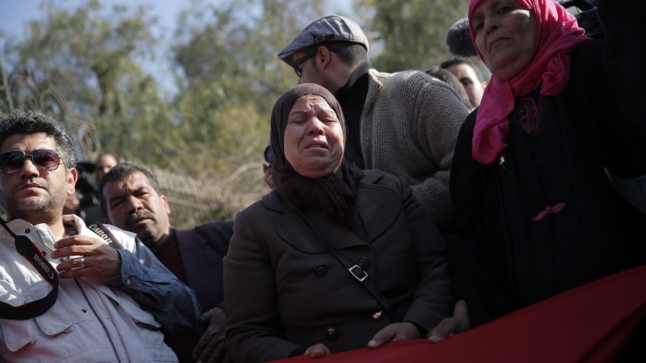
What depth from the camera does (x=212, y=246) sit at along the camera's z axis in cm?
429

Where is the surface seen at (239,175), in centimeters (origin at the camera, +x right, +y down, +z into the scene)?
(-181, -14, 1257)

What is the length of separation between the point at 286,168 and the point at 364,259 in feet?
1.99

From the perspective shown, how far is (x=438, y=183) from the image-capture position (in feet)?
10.7

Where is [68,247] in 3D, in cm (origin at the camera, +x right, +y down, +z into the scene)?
(-128, 33, 289)

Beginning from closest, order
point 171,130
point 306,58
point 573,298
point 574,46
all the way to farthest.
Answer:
point 573,298
point 574,46
point 306,58
point 171,130

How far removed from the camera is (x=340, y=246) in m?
2.61

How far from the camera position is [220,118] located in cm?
1817

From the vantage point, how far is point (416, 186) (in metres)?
3.30

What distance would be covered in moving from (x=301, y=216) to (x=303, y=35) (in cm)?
184

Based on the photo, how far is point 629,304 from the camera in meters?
1.89

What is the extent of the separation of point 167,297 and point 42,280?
0.62m

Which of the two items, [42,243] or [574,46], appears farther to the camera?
[42,243]

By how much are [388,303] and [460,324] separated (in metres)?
0.32

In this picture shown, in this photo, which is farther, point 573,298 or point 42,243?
point 42,243

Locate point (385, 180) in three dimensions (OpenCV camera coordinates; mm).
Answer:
(317, -5, 2912)

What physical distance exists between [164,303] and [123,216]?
1610 millimetres

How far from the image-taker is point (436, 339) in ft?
7.20

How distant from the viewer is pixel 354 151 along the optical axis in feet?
12.3

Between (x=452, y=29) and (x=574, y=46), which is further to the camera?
(x=452, y=29)

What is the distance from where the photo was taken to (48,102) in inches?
261

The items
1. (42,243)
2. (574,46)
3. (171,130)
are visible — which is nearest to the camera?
(574,46)

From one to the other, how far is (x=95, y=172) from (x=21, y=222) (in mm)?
3815
